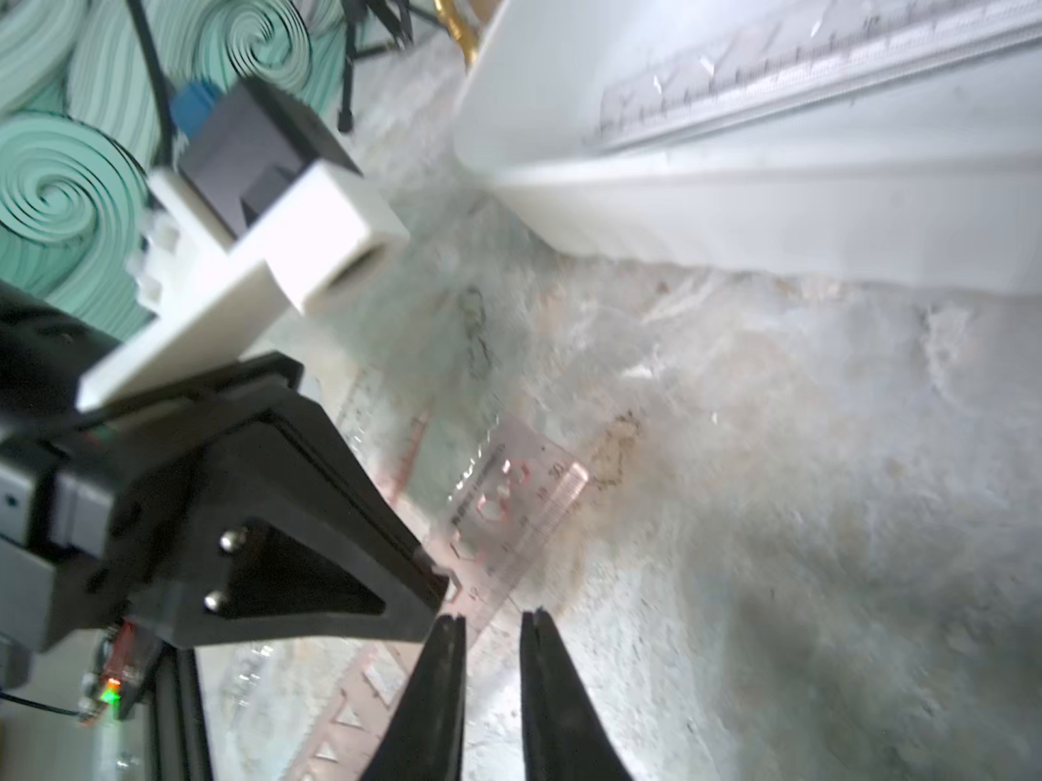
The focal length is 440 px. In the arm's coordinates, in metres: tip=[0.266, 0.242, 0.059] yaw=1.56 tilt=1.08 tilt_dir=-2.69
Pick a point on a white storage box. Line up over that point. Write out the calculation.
White storage box: pixel (931, 180)
Where the gripper would land: (606, 629)
Gap right in the image: about 0.095 m
Gap up in the image: about 0.072 m
Image right, in the arm's axes = (cos(yaw), sin(yaw)) = (cos(1.56), sin(1.56)) = (0.011, 1.000)
Image up, in the arm's axes = (-sin(yaw), cos(yaw)) = (-1.000, 0.011)
Move = gap right * image right + gap up * image up = 0.095 * (0.011, 1.000) + 0.072 * (-1.000, 0.011) = (-0.071, 0.096) m
New position = tip + move = (0.266, 0.242) + (-0.071, 0.096) = (0.195, 0.338) m
Distance to move = sqrt((-0.071)^2 + 0.096^2) = 0.119 m
Already lined up (within 0.02 m)? 0.119 >= 0.02, so no
